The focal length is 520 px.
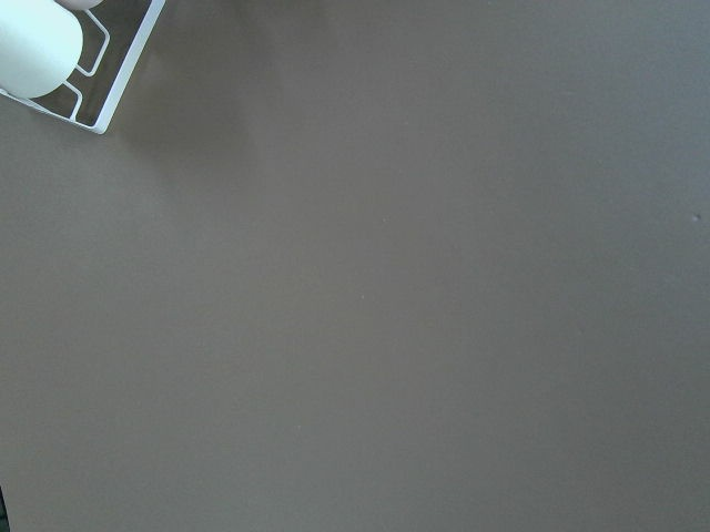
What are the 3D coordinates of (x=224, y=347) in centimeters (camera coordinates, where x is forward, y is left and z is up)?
(41.2, 10.5, -6.3)

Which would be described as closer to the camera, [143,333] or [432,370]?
[432,370]

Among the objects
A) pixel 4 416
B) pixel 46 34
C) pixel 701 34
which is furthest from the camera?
pixel 4 416

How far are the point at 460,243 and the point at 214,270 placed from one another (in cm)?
19.8

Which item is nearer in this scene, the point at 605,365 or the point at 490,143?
the point at 605,365

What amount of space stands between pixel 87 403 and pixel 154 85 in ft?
0.902

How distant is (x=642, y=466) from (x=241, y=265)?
33.2cm

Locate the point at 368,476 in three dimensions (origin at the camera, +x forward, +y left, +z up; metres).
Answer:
(0.386, -0.010, -0.155)

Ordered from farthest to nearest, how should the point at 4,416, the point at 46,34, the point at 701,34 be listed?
the point at 4,416 → the point at 701,34 → the point at 46,34

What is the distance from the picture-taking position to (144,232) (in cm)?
43.3

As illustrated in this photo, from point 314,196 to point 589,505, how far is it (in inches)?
12.03

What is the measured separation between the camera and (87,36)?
438 mm

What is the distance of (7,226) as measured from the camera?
0.451 m

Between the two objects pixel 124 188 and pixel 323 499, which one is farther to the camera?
pixel 124 188

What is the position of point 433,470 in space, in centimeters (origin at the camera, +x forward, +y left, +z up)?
(38.1, -5.7, -14.9)

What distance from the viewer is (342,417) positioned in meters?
0.394

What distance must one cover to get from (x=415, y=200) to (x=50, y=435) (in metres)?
0.355

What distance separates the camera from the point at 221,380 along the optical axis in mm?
410

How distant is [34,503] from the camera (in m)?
0.418

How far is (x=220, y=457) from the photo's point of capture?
0.403 metres

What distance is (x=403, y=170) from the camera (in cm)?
40.9

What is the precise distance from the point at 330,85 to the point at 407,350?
224 millimetres

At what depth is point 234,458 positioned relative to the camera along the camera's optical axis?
40.1 centimetres
